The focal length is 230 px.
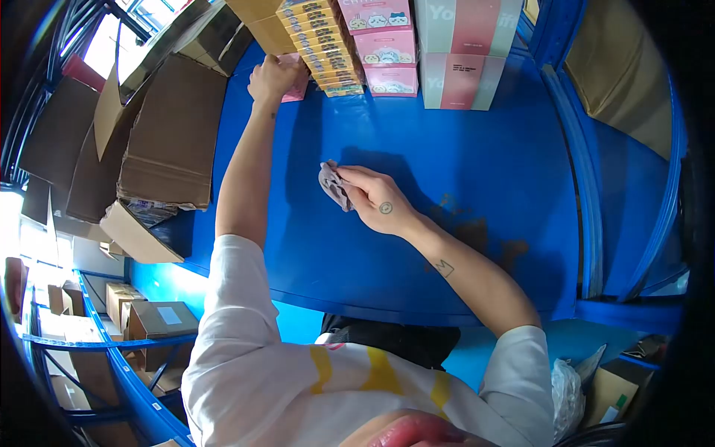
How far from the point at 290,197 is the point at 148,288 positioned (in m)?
2.587

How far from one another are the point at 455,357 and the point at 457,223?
1.427ft

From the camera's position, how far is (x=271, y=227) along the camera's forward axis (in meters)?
0.416

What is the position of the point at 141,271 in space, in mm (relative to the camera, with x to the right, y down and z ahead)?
(-2322, 690, 1745)

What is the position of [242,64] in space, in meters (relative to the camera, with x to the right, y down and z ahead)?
(-0.348, -0.487, 0.599)

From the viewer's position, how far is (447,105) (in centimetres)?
35.0

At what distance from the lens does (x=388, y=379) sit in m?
0.277

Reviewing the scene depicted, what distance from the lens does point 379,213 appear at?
0.297 metres

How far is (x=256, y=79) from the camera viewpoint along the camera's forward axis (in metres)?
0.342

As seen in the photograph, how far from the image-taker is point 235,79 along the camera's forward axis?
0.581m

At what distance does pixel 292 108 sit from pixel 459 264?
444 millimetres

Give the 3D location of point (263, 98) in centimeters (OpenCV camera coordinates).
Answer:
(-13.6, -18.4, 32.7)

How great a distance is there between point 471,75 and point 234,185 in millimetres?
376

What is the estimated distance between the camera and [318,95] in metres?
0.449

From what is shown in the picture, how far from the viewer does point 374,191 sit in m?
0.298

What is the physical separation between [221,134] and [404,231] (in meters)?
0.524

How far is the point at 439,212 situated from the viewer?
33.6 centimetres
